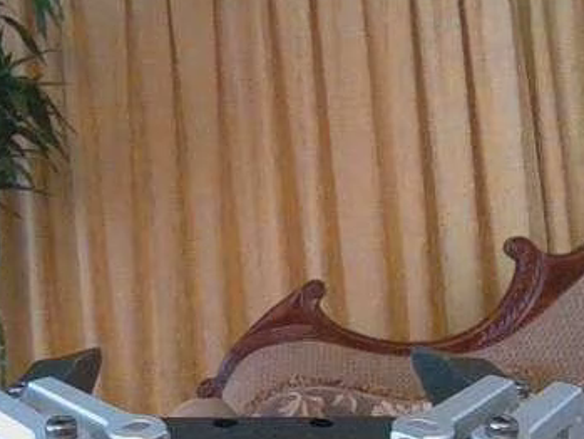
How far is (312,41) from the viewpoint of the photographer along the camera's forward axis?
236.6cm

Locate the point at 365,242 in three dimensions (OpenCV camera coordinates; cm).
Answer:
(25.2, 7.8, 235.7)

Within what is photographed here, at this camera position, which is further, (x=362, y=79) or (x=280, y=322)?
(x=362, y=79)

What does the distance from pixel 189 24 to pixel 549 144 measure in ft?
4.372

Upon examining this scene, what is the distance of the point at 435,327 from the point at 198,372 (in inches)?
34.05

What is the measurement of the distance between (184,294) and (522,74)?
1.408 m

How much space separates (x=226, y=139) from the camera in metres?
2.384

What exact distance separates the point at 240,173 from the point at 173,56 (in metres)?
0.499

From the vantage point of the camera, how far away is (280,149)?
7.775 ft

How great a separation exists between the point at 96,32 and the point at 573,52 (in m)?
1.696

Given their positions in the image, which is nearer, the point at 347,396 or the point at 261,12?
the point at 347,396

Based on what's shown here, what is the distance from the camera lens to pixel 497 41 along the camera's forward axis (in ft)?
7.554

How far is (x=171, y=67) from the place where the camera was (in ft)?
7.824

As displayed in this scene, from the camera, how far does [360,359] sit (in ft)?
5.886

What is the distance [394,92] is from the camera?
92.51 inches

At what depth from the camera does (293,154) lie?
7.769 feet

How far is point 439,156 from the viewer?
2.332 metres

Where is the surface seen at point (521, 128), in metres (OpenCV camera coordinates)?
(0.765, -0.309, 2.298)

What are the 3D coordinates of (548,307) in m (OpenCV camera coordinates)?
(0.670, 0.231, 1.817)

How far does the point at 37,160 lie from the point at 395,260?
136.6 cm
